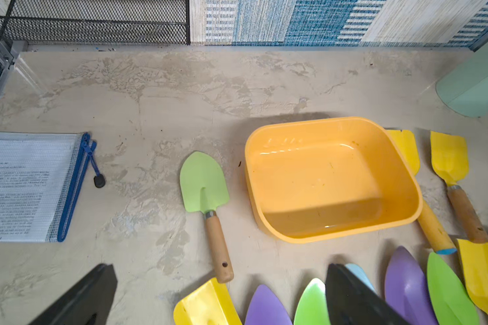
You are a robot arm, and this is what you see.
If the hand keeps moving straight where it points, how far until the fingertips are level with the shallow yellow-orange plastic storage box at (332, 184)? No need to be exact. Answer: 25 centimetres
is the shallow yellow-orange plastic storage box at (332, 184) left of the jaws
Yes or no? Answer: no
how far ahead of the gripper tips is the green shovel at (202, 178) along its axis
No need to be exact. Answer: 24 centimetres
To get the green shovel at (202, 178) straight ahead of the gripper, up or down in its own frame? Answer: down
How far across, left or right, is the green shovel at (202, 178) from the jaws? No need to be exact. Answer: left 3 centimetres
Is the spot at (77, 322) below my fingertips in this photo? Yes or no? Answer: yes
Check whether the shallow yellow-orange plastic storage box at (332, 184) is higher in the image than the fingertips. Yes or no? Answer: yes
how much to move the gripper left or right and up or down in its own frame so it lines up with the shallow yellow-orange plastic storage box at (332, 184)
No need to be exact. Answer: right 19 centimetres / down 13 centimetres
